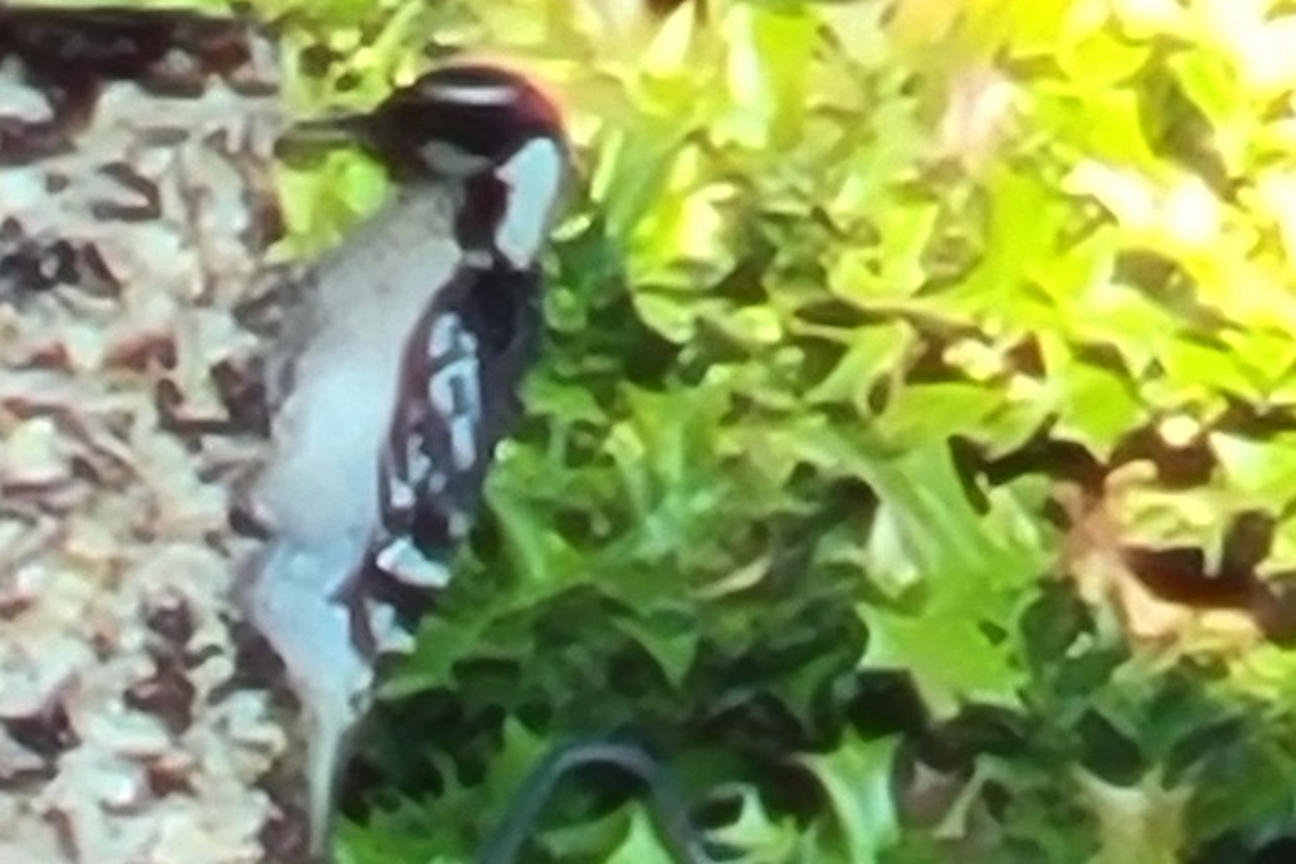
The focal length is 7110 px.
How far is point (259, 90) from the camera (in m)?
1.457
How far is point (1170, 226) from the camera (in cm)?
194.1
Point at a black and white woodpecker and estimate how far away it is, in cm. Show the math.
Location: (397, 389)
Edges: (312, 844), (483, 65)
Size in pixels = √((483 - 312)² + (844 - 65)²) = 798 px
Actual size ≈ 16.8 cm
Distance from the camera = focal length × actual size / size in pixels = 7110 × 16.8 / 798 = 149.7 cm
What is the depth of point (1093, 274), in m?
1.890
